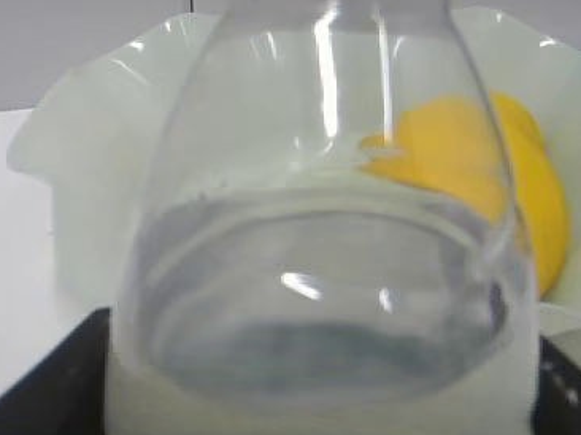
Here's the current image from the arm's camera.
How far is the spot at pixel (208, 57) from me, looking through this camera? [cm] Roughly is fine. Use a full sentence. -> The spot at pixel (208, 57) lies at roughly 32 centimetres from the camera.
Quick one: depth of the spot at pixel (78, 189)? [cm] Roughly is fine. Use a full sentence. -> From the lens, the spot at pixel (78, 189) is about 25 centimetres away.
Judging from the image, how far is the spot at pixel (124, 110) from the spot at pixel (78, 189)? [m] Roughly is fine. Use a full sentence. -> The vector from the spot at pixel (124, 110) to the spot at pixel (78, 189) has a length of 0.05 metres.
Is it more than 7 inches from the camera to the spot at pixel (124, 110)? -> yes
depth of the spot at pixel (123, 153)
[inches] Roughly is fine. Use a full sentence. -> The spot at pixel (123, 153) is at a depth of 11 inches.
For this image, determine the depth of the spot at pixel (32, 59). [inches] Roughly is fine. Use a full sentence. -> Along the camera's viewing axis, the spot at pixel (32, 59) is 14 inches out.
